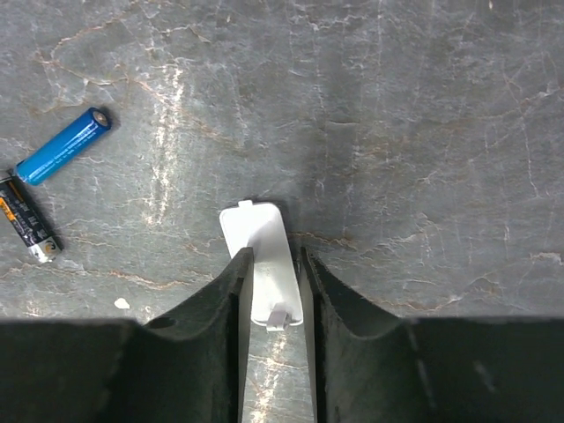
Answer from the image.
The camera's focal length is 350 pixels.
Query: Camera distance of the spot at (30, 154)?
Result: Roughly 144 millimetres.
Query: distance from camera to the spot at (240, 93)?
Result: Roughly 131 millimetres.
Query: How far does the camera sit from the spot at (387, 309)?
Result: Roughly 160 millimetres.
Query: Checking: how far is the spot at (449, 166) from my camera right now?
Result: Roughly 136 millimetres.
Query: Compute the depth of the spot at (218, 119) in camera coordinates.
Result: Roughly 135 millimetres.
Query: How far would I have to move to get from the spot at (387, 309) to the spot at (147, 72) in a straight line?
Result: Roughly 144 millimetres.
